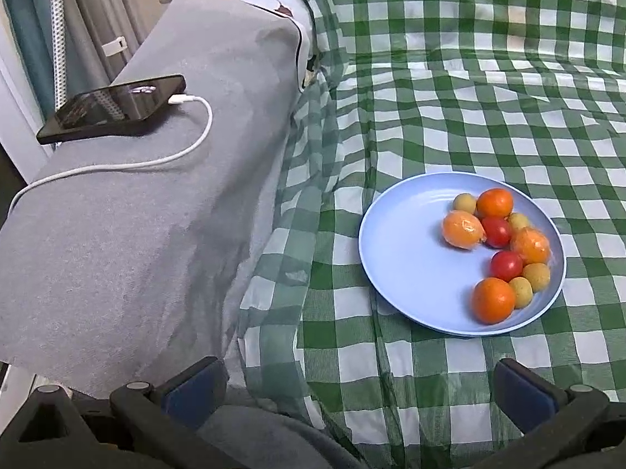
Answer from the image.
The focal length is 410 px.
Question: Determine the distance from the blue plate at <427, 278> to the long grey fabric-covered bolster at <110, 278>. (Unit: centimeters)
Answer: The Euclidean distance from the blue plate at <427, 278> to the long grey fabric-covered bolster at <110, 278> measures 26.4 cm.

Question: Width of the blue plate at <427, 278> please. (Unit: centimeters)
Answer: Edge to edge, the blue plate at <427, 278> spans 19.8 cm.

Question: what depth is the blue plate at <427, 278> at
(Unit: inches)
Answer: From the lens, the blue plate at <427, 278> is about 14.7 in away.

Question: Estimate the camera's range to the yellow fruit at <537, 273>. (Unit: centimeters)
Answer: The yellow fruit at <537, 273> appears at a camera distance of 34.7 cm.

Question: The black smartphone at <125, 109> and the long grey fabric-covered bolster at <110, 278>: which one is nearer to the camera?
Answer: Between the black smartphone at <125, 109> and the long grey fabric-covered bolster at <110, 278>, the lens is nearest to the long grey fabric-covered bolster.

